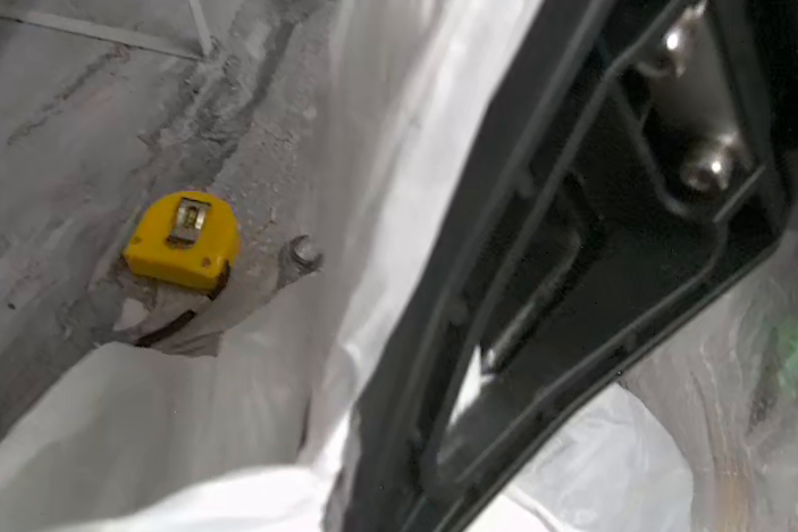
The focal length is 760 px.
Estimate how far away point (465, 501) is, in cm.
10.0
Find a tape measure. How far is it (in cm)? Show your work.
Position in the image: (182, 246)
Opposite edges: (138, 225), (239, 252)
Span in the image = sqrt((239 - 138)^2 + (252 - 225)^2) = 105 px
True span ≈ 6.2 cm
Distance from the camera = focal length * true span / span in the image = 760 * 6.2 / 105 = 44.9 cm
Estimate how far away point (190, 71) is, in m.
0.546
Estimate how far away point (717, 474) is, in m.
0.395
